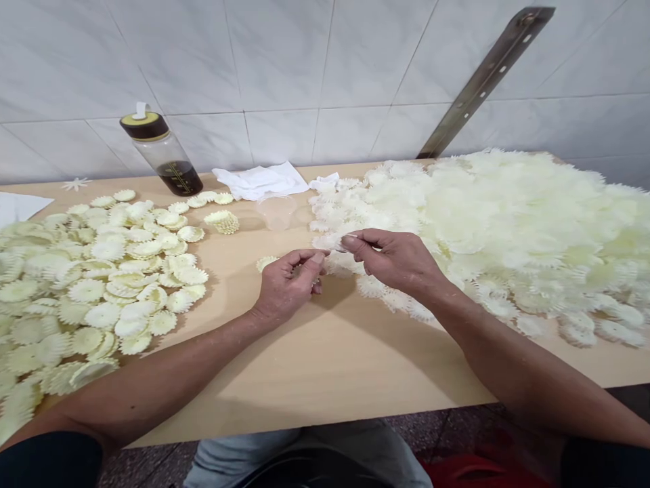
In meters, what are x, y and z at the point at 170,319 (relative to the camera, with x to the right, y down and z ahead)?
(-0.223, 0.146, 0.275)

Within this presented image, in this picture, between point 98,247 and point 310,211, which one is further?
point 310,211

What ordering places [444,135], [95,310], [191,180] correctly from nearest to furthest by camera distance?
[95,310]
[191,180]
[444,135]

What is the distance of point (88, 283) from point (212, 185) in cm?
33.8

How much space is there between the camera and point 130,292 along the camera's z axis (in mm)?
252

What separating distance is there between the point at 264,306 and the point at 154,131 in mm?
389

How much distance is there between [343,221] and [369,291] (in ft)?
0.551

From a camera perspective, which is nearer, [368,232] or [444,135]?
[368,232]

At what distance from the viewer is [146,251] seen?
0.301 meters

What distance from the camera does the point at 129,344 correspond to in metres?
0.247

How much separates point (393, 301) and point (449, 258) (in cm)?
13.0

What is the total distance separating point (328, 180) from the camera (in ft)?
1.624

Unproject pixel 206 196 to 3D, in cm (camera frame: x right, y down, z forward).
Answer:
(-24.9, -13.4, 41.4)

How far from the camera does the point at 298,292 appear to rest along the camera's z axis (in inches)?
9.93

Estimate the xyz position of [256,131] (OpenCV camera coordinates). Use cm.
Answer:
(-14.5, -31.6, 43.5)

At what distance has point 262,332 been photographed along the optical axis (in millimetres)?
249

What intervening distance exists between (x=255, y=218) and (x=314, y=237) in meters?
0.129

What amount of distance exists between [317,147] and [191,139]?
286 millimetres

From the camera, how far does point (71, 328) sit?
240mm

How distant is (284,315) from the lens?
0.833 ft

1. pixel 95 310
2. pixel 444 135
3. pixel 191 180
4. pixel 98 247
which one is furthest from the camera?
pixel 444 135

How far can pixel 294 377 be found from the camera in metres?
0.268

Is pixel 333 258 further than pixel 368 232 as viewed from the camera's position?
Yes
